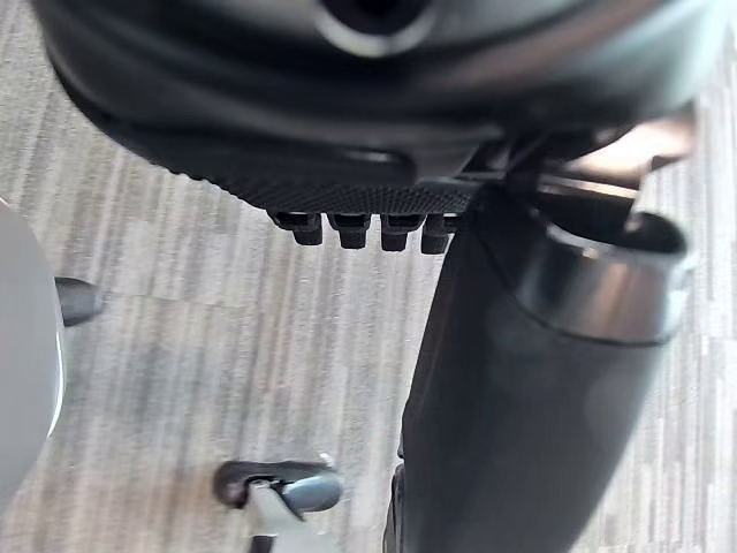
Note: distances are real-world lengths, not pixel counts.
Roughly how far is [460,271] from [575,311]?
0.018m

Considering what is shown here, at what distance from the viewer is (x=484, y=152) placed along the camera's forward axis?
0.045 m

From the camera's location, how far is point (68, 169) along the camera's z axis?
0.475 meters

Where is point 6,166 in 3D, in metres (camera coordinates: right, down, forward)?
(-0.506, -0.172, 0.447)

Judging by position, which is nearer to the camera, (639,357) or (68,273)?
(639,357)

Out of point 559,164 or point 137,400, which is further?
point 137,400

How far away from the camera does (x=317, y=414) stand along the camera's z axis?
0.585 meters

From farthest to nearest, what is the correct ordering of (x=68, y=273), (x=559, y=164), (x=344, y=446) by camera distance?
1. (x=344, y=446)
2. (x=68, y=273)
3. (x=559, y=164)

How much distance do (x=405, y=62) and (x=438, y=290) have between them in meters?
0.039

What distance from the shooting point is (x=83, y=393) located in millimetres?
471

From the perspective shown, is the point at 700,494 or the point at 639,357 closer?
the point at 639,357

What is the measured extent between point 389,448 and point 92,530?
451 mm

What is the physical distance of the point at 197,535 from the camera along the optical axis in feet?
1.690

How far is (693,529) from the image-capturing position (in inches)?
39.12

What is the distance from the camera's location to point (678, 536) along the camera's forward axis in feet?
3.144

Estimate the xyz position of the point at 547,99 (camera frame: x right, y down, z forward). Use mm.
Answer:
(19, -22, 39)

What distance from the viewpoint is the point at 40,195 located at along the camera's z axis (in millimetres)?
462

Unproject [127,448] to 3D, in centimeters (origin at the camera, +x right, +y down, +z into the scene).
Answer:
(-36.4, 22.0, 48.7)

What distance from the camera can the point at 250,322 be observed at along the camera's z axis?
55.2cm

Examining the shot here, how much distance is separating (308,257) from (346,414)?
282 mm

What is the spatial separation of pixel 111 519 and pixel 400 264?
0.589m

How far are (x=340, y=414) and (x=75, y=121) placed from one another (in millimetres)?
594

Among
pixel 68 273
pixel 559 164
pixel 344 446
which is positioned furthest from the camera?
pixel 344 446
